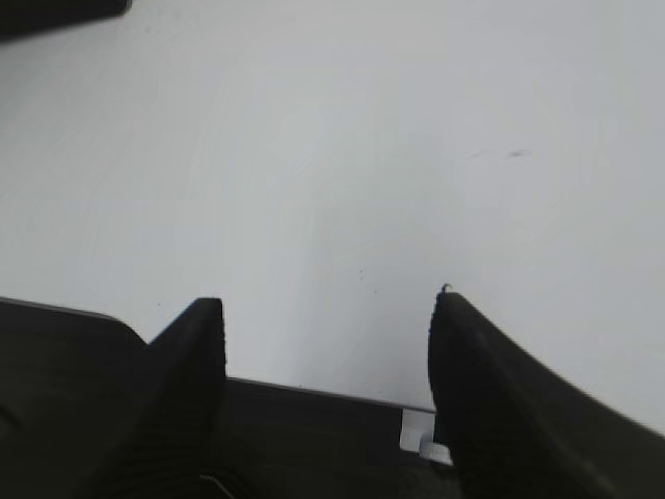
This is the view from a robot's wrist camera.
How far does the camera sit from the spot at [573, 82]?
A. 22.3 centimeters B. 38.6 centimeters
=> B
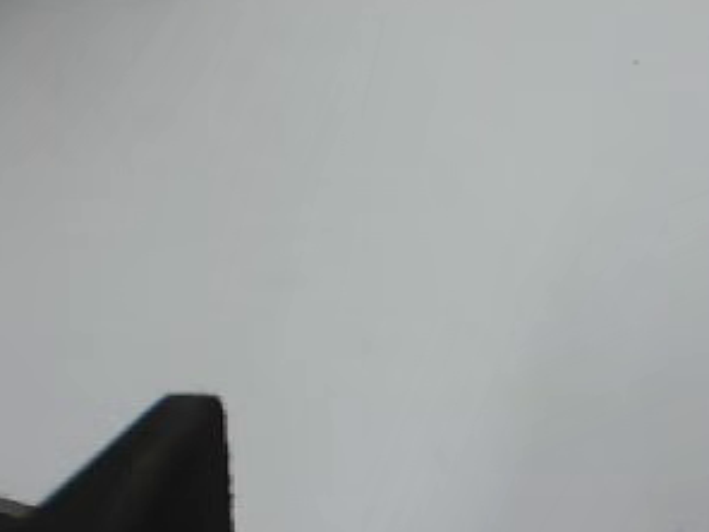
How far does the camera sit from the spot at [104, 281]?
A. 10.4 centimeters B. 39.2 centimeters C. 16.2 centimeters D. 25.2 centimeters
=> B
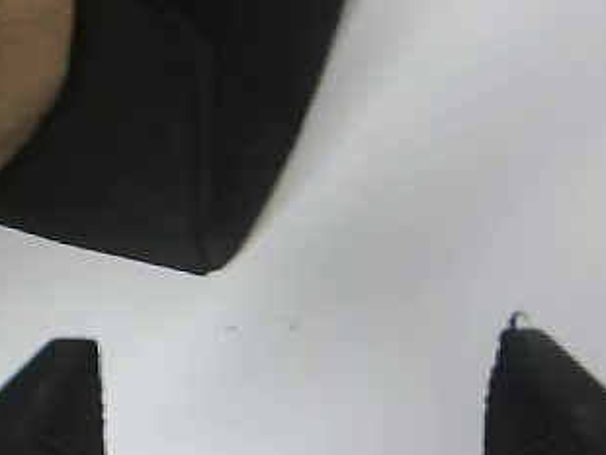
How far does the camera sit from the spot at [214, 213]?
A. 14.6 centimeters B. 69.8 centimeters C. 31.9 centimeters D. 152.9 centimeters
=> C
